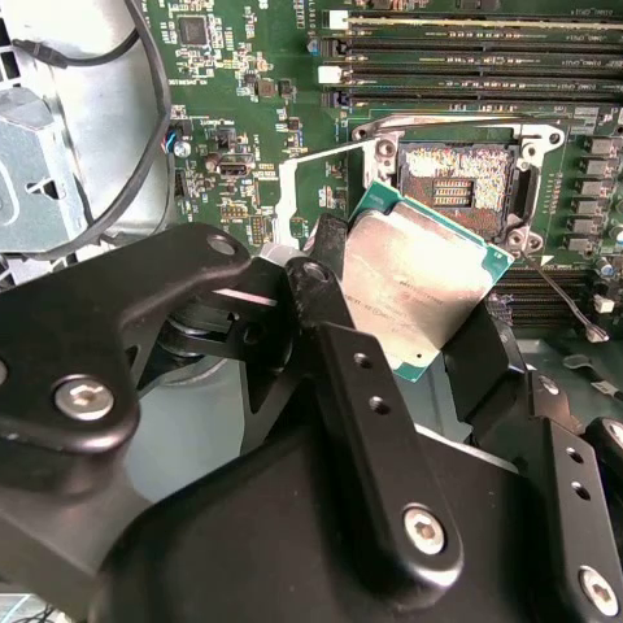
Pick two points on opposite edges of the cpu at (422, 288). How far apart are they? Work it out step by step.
Physical size ≈ 4.3 cm
Opposite edges: (348, 227), (462, 321)
Size in pixels = √((462 - 348)² + (321 - 227)²) = 148 px
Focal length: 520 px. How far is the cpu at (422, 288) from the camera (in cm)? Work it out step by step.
Depth = focal length · physical size / size in pixels = 520 · 4.3 / 148 = 15.1 cm
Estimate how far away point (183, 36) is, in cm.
22.5
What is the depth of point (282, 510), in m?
0.07
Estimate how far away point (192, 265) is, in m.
0.10
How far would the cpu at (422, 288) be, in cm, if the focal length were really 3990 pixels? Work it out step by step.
Depth = focal length · physical size / size in pixels = 3990 · 4.3 / 148 = 115.9 cm
